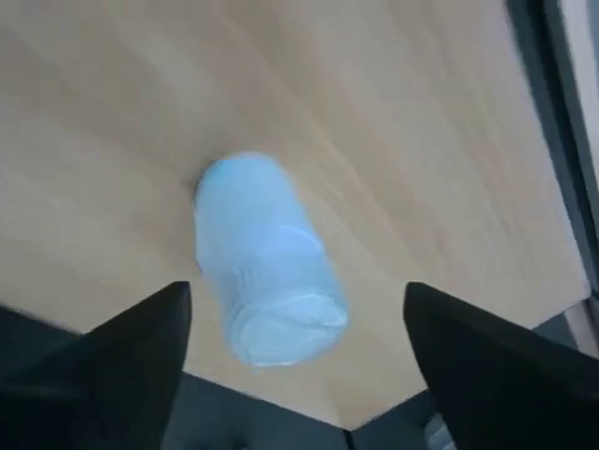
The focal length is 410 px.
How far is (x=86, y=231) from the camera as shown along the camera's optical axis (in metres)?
0.133

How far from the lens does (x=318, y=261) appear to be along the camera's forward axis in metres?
0.101

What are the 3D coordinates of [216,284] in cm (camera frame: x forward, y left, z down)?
(10.0, 2.1, 1.5)

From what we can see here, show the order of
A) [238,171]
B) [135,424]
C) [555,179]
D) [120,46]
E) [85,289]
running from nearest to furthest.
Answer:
[135,424] < [120,46] < [238,171] < [85,289] < [555,179]

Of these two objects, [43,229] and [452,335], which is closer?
[452,335]

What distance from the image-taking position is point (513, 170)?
177 millimetres

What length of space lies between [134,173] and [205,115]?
0.030 meters

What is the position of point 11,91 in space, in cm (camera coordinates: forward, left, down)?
(9.9, 7.5, -3.5)

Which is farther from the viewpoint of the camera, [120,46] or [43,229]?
[43,229]

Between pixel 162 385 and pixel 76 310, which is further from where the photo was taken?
pixel 76 310

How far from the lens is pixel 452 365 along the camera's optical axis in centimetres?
8.2

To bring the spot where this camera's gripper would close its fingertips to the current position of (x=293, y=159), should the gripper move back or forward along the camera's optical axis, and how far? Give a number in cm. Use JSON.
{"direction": "forward", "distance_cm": 3.0}

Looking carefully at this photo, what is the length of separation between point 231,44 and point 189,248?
0.076m

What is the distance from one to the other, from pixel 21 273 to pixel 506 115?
7.30 inches

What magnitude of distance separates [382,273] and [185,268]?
94mm

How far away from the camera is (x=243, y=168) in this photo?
126mm

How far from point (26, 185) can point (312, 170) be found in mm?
93

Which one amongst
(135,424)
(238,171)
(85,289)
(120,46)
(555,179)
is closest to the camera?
(135,424)

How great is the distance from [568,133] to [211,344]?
0.188 metres

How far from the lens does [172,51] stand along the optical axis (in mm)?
105

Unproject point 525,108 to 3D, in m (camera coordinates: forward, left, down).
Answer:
(0.156, -0.083, -0.043)

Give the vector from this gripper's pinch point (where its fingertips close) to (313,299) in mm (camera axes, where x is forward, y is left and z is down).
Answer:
(-18, -3, -3)

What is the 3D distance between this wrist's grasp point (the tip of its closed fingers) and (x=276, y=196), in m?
0.029

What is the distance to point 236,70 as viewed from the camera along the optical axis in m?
0.114

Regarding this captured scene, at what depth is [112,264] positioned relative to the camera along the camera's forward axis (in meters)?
0.145

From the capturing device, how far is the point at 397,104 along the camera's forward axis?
13.8cm

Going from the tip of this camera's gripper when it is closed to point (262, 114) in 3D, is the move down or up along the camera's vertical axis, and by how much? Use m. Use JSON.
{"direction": "up", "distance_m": 0.054}
